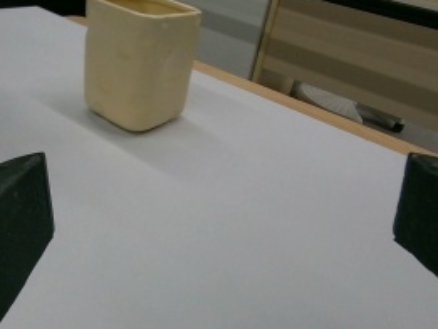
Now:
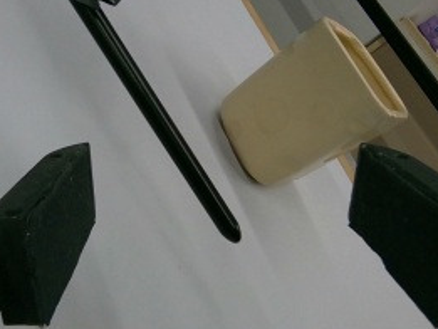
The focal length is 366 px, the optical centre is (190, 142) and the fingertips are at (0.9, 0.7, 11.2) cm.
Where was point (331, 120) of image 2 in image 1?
[131, 49]
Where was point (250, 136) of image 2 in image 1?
[109, 103]
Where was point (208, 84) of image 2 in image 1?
[74, 95]
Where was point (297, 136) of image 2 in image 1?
[127, 77]
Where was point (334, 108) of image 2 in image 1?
[126, 40]
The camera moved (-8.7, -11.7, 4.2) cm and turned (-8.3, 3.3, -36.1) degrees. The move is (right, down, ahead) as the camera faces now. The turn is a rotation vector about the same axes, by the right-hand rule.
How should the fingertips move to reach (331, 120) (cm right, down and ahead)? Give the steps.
In image 1: (131, 49)
Lens distortion: small
Without the rotation = (131, 49) rotated by (8.3, -3.3, 36.1) degrees = (194, -32)
Shift in y = -32 - 120 = -152 px
Pixels from centre = -32 - 142 = -174 px
Depth = (focal length * move down - pixels from centre * move ahead) / shift = (366 * (-11.7) - (-174) * 4.2) / (-152) = (-4282.2 - (-730.8)) / (-152) = -3551.4 / (-152) = 23.4 cm
Right of the camera = (x - centre x) * depth / focal length = (331 - 190) * 23.4 / 366 = 9.0 cm
Down from the camera = (y - centre y) * depth / focal length = (120 - 142) * 23.4 / 366 = -1.4 cm
From the fingertips = (right, down, depth) - fingertips = (9.0, -1.4, 23.4) - (0.9, 0.7, 11.2) = (8.1, -2.1, 12.2) cm
Between the fingers? no
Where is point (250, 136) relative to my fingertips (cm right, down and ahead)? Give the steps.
In image 1: (109, 103)
Lens distortion: small
Without the rotation = (109, 103) rotated by (8.3, -3.3, 36.1) degrees = (142, 1)
Shift in y = 1 - 136 = -135 px
Pixels from centre = 1 - 142 = -141 px
Depth = (focal length * move down - pixels from centre * move ahead) / shift = (366 * (-11.7) - (-141) * 4.2) / (-135) = (-4282.2 - (-592.2)) / (-135) = -3690 / (-135) = 27.3 cm
Right of the camera = (x - centre x) * depth / focal length = (250 - 190) * 27.3 / 366 = 4.5 cm
Down from the camera = (y - centre y) * depth / focal length = (136 - 142) * 27.3 / 366 = -0.4 cm
From the fingertips = (right, down, depth) - fingertips = (4.5, -0.4, 27.3) - (0.9, 0.7, 11.2) = (3.6, -1.1, 16.1) cm
Between the fingers? no
